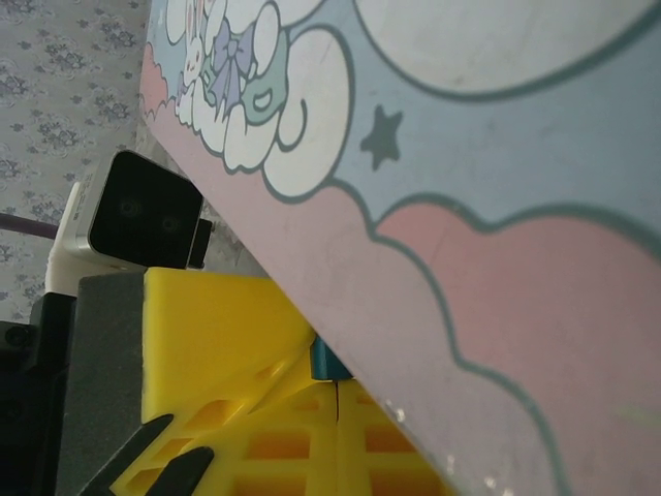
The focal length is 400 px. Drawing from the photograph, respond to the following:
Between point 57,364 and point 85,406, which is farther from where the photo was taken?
point 57,364

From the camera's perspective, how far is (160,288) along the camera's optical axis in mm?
91

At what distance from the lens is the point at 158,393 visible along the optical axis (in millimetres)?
81

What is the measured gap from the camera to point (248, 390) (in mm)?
89

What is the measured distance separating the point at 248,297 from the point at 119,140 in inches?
25.40

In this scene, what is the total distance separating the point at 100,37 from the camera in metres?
0.615

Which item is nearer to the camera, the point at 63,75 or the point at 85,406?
the point at 85,406

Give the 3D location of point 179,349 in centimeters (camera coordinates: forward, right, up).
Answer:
(8.5, -3.2, -2.2)

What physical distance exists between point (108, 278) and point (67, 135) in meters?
0.614

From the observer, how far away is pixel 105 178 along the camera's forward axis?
14.7cm

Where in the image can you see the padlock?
[326,362]

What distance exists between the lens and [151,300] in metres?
0.090

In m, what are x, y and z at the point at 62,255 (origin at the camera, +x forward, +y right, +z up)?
(0.146, -0.099, -0.003)

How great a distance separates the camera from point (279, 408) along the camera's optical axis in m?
0.077

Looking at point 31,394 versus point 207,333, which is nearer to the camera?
point 207,333

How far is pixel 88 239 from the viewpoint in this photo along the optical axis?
140mm

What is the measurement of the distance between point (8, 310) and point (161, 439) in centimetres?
61.9

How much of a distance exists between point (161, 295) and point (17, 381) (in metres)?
0.061
